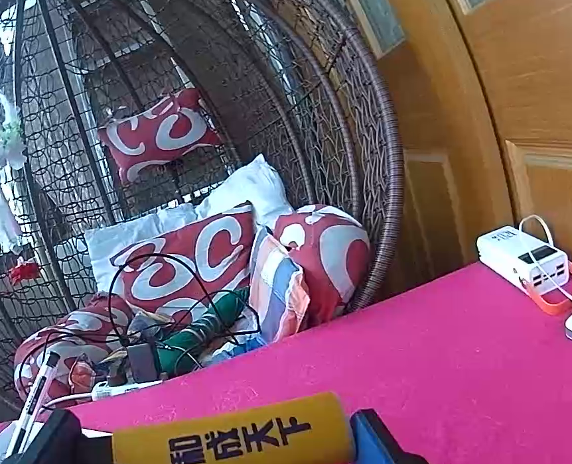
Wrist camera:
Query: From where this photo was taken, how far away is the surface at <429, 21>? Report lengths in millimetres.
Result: 544
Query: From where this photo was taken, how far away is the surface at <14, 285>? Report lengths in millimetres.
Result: 831
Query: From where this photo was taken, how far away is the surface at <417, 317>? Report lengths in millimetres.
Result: 499
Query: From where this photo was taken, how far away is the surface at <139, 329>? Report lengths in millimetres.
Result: 843
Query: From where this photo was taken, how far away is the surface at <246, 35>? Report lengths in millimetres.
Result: 974
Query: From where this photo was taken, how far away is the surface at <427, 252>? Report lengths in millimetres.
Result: 894
